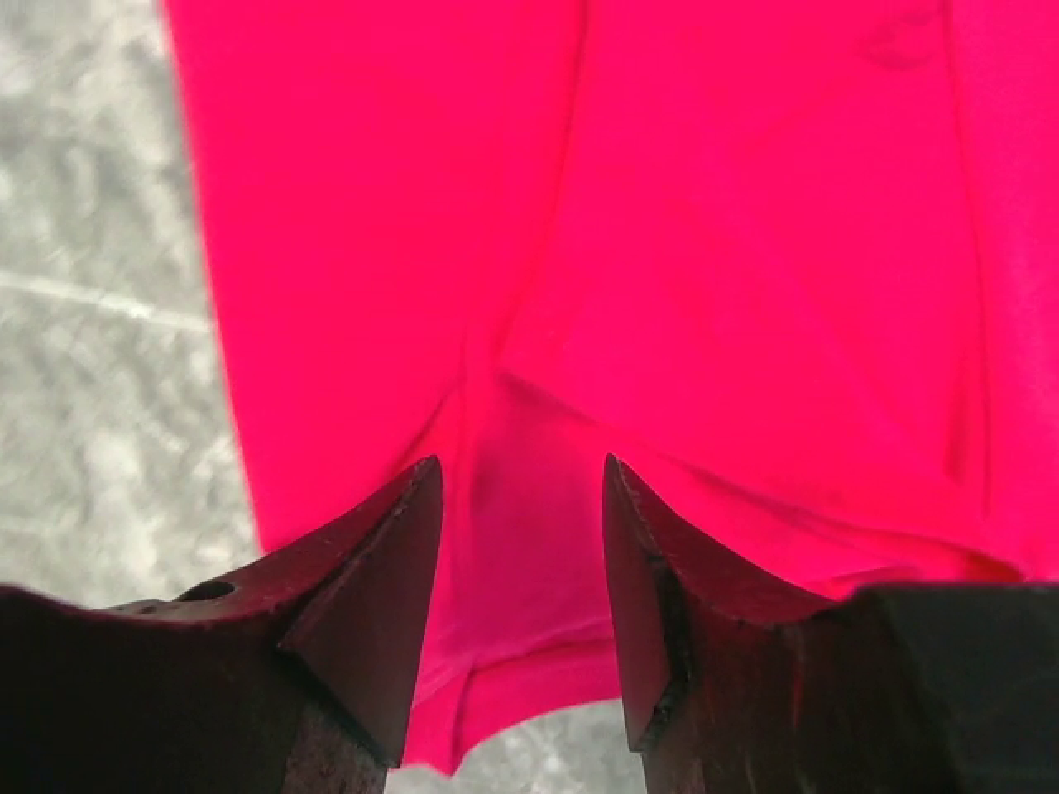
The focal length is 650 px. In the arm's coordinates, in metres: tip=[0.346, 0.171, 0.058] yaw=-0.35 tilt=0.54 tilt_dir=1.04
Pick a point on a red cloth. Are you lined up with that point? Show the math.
Red cloth: pixel (733, 247)
Spot straight below the gripper: (510, 408)
Error right in the picture ≈ 0.062 m
Error up in the picture ≈ 0.045 m
Picture right, in the arm's axes = (cos(yaw), sin(yaw)) = (cos(-0.35), sin(-0.35)) = (0.939, -0.343)
Picture up, in the arm's axes = (-sin(yaw), cos(yaw)) = (0.343, 0.939)
Move = error right * picture right + error up * picture up = 0.062 * (0.939, -0.343) + 0.045 * (0.343, 0.939) = (0.074, 0.021) m
Target = tip + move = (0.346, 0.171) + (0.074, 0.021) = (0.420, 0.192) m
Distance to move = sqrt(0.074^2 + 0.021^2) = 0.077 m
Lined up (within 0.02 m)? 0.077 >= 0.02, so no
